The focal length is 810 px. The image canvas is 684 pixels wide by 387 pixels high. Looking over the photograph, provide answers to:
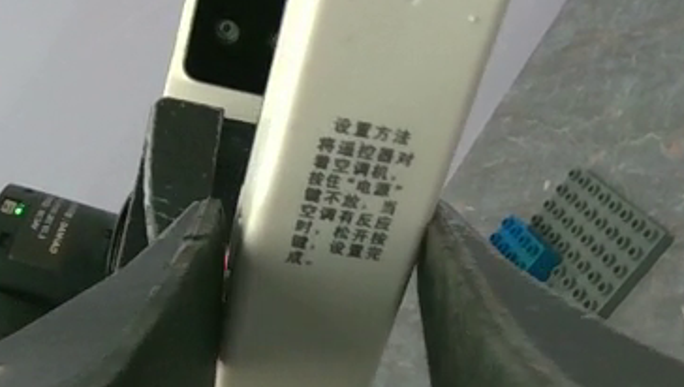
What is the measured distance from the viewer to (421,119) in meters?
0.121

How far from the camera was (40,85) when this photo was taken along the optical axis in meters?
0.742

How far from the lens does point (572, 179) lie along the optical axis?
2.171ft

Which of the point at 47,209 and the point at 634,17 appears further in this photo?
the point at 634,17

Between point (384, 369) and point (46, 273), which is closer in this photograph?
point (46, 273)

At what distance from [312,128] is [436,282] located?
29mm

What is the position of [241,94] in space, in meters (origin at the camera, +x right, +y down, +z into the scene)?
(-0.034, -0.034, 0.274)

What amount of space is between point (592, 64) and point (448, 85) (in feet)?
2.187

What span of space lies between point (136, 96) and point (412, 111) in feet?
2.261

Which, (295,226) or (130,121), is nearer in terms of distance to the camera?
(295,226)

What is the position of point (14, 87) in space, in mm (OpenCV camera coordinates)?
(-302, -98, 735)

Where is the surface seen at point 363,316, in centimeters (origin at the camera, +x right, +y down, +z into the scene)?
(0.4, 2.0, 13.9)

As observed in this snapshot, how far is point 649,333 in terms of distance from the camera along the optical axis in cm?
53.7

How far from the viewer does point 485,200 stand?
2.521ft

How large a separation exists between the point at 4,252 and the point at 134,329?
0.763ft

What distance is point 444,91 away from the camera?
0.119 meters

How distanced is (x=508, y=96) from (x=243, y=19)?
1.983 feet

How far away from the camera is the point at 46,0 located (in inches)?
28.55

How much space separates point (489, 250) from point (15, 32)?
70.3 cm

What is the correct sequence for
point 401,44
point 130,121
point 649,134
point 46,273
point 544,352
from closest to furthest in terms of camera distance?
1. point 544,352
2. point 401,44
3. point 46,273
4. point 649,134
5. point 130,121

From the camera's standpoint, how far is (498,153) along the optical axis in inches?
31.07

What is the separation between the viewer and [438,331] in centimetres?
11.2

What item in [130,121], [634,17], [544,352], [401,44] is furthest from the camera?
[130,121]
